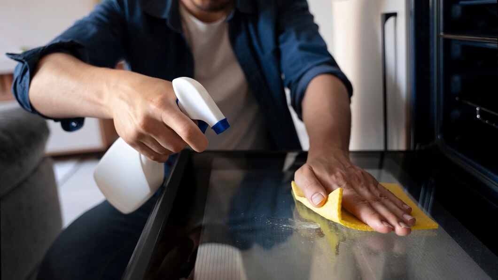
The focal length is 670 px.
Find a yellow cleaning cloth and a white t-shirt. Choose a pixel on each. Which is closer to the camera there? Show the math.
Yellow cleaning cloth: pixel (354, 221), depth: about 78.1 cm
White t-shirt: pixel (224, 84), depth: about 128.5 cm
Compare the depths: 78.1 < 128.5
Answer: yellow cleaning cloth
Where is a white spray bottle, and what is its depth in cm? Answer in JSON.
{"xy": [143, 171], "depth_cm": 92.6}
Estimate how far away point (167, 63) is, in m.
1.209
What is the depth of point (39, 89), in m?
1.010
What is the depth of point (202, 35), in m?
1.263
